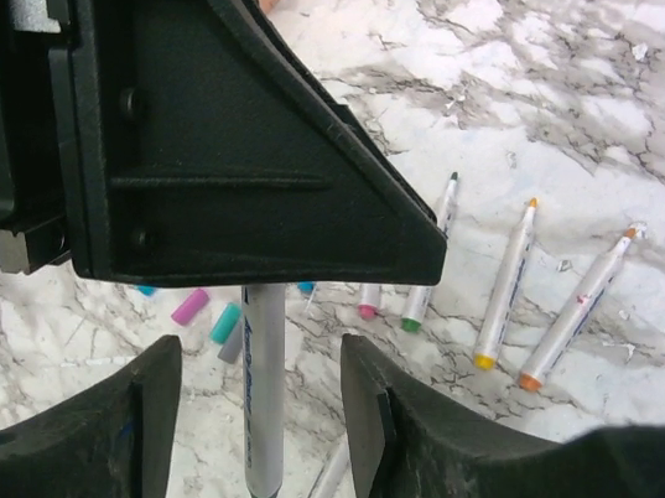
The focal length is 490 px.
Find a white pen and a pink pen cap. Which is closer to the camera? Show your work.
White pen: pixel (514, 259), depth ≈ 29.6 cm
Pink pen cap: pixel (198, 299), depth ≈ 37.4 cm
Comparison: 29.6 < 37.4
Answer: white pen
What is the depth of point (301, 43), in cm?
41.0
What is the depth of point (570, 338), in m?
0.279
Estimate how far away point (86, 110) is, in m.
0.094
